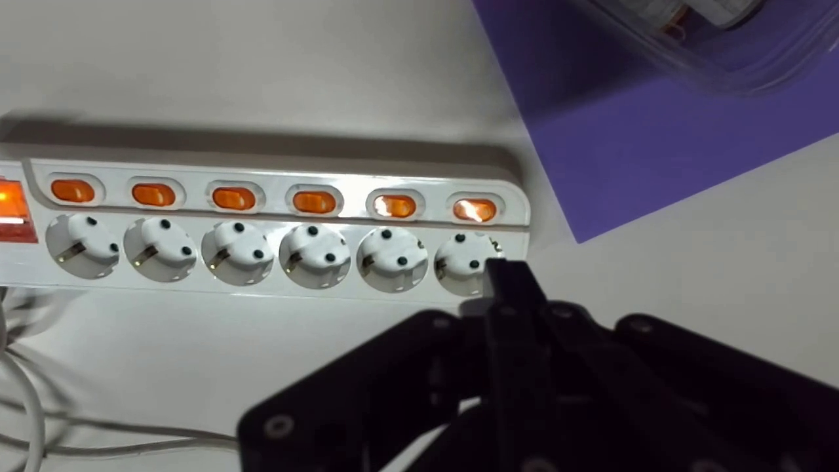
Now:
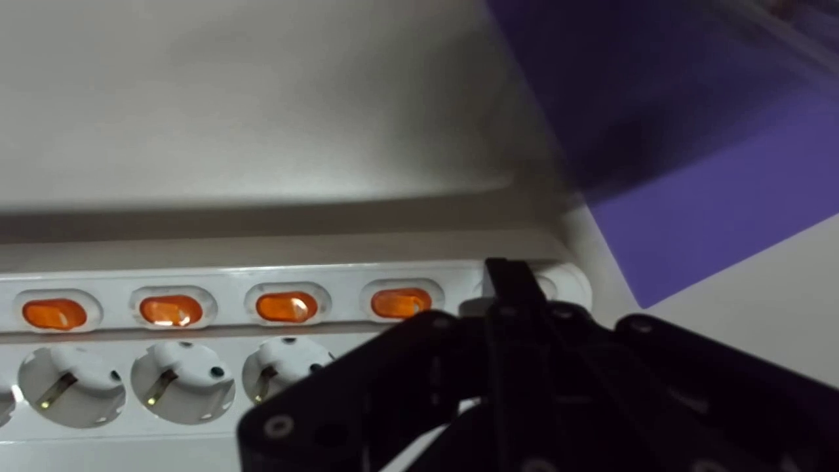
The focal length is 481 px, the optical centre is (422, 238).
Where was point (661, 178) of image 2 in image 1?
[592, 136]
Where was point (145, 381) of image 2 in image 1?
[208, 253]
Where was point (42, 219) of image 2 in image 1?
[142, 132]
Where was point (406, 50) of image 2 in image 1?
[411, 27]
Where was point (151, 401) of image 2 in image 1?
[212, 266]
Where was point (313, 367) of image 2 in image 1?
[328, 257]
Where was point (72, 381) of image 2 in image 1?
[154, 252]
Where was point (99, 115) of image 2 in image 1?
[191, 58]
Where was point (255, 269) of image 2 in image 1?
[295, 174]
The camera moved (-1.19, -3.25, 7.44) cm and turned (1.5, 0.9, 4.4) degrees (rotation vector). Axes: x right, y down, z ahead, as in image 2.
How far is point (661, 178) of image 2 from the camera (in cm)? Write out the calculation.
Same point in image 1: (592, 136)
Lens distortion: small
With the camera's turn undone = (592, 136) rotated by (-1.5, -0.9, -4.4) degrees = (575, 137)
Shift in x = 575 − 661 = -86 px
Pixels from centre = 575 − 422 = 153 px
Depth = (focal length × move right − pixels from centre × move ahead) ÷ shift = (481 × (-1.19) − 153 × 7.44) ÷ (-86) = (-572.39 − 1138.32) ÷ (-86) = -1710.71 ÷ (-86) = 19.9 cm
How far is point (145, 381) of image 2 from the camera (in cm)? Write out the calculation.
Same point in image 1: (208, 253)
Lens distortion: small
With the camera's turn undone = (208, 253) rotated by (-1.5, -0.9, -4.4) degrees = (201, 283)
Shift in y = 283 − 381 = -98 px
Pixels from centre = 283 − 238 = 45 px
Depth = (focal length × move down − pixels from centre × move ahead) ÷ shift = (481 × (-3.25) − 45 × 7.44) ÷ (-98) = (-1563.25 − 334.8) ÷ (-98) = -1898.05 ÷ (-98) = 19.4 cm
